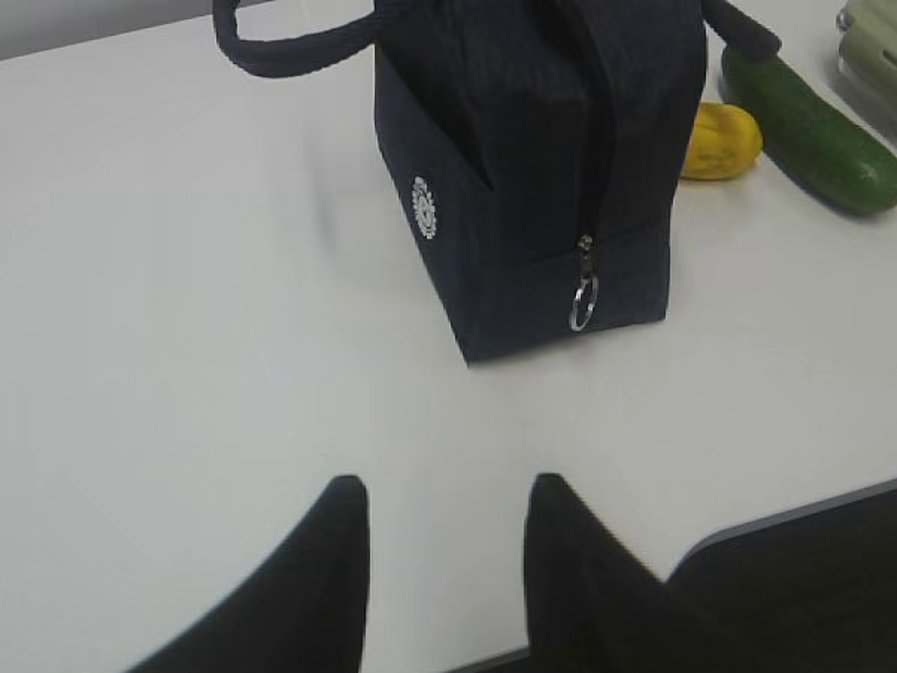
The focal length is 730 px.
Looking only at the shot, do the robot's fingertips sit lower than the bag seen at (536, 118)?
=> Yes.
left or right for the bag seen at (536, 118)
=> Hmm, right.
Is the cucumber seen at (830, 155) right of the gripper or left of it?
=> It's right for the cucumber seen at (830, 155).
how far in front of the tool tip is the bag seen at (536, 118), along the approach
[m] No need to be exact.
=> It's 0.21 m.
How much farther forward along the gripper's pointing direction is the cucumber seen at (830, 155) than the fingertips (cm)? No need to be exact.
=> Looks like 36 cm.
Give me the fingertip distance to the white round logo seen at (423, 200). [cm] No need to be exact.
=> The white round logo seen at (423, 200) is 30 cm away.
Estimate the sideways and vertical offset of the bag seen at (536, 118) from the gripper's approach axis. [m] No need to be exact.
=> The alignment correction needed for the bag seen at (536, 118) in the gripper's frame is 0.04 m to the right and 0.05 m up.
